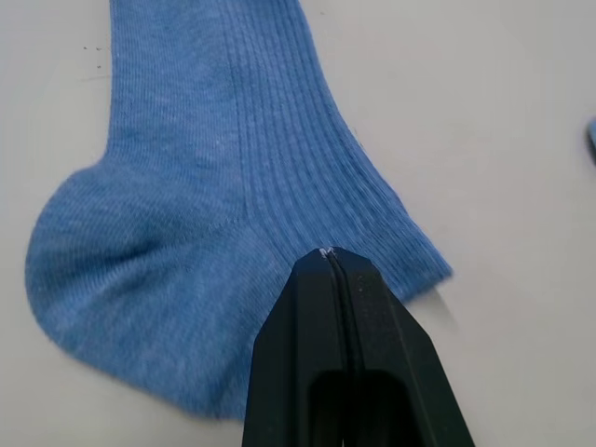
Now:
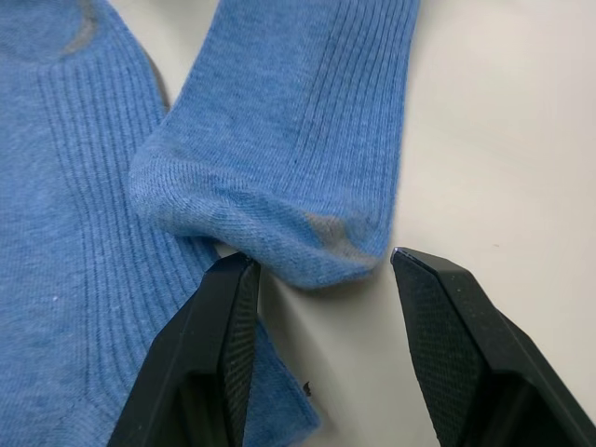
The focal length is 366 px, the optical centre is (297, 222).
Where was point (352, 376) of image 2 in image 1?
[459, 260]
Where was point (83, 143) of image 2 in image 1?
[246, 32]
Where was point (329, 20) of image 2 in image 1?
out of view
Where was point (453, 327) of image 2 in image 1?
on the gripper
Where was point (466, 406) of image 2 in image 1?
on the gripper
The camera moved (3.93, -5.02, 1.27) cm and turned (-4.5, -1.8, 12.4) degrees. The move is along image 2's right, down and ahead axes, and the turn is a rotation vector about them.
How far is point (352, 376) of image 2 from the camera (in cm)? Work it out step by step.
In image 1: (459, 260)
Lens distortion: small
Without the rotation = (459, 260) rotated by (4.5, 1.8, -12.4) degrees = (474, 194)
Disparity in y = 194 − 376 = -182 px
Pixels from centre = 194 − 222 = -28 px
Depth = (focal length × move down − pixels from centre × move ahead) ÷ disparity = (366 × (-5.02) − (-28) × 1.27) ÷ (-182) = (-1837.32 − (-35.56)) ÷ (-182) = -1801.76 ÷ (-182) = 9.9 cm
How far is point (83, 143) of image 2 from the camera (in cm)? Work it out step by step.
In image 1: (246, 32)
Lens distortion: small
Without the rotation = (246, 32) rotated by (4.5, 1.8, -12.4) degrees = (211, 10)
Disparity in y = 10 − 143 = -133 px
Pixels from centre = 10 − 222 = -212 px
Depth = (focal length × move down − pixels from centre × move ahead) ÷ disparity = (366 × (-5.02) − (-212) × 1.27) ÷ (-133) = (-1837.32 − (-269.24)) ÷ (-133) = -1568.08 ÷ (-133) = 11.8 cm
